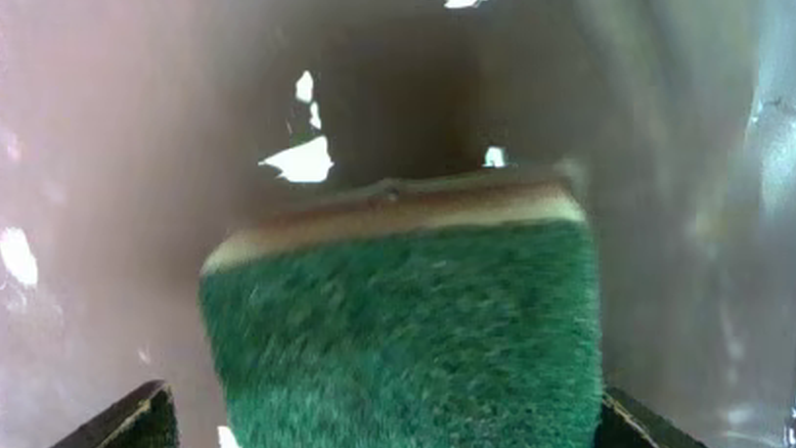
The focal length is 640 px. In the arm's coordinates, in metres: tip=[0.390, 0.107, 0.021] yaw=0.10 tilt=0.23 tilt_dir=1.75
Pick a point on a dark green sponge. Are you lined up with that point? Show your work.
Dark green sponge: pixel (407, 343)
Where the gripper would land: (376, 418)
Gap right in the picture ~ 0.005 m
Gap up in the picture ~ 0.016 m
Picture right, in the arm's axes = (cos(yaw), sin(yaw)) = (cos(0.10), sin(0.10)) = (0.995, 0.100)
Picture up, in the arm's axes = (-sin(yaw), cos(yaw)) = (-0.100, 0.995)
Move = gap right * picture right + gap up * picture up = 0.005 * (0.995, 0.100) + 0.016 * (-0.100, 0.995) = (0.003, 0.016) m
Goal = tip + move = (0.390, 0.107) + (0.003, 0.016) = (0.393, 0.123) m
Distance to move = sqrt(0.003**2 + 0.016**2) = 0.016 m
Lined up (within 0.02 m)? 0.016 < 0.02, so yes
